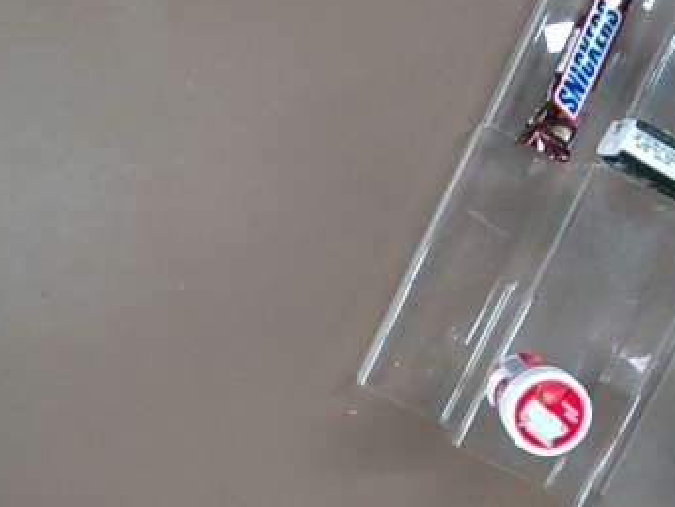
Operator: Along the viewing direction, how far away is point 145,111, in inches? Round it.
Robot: 24 in
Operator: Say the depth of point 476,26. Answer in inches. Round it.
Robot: 24 in
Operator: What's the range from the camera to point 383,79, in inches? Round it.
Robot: 24 in
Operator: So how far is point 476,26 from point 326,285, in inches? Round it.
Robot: 9 in
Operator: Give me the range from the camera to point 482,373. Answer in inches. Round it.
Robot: 23 in
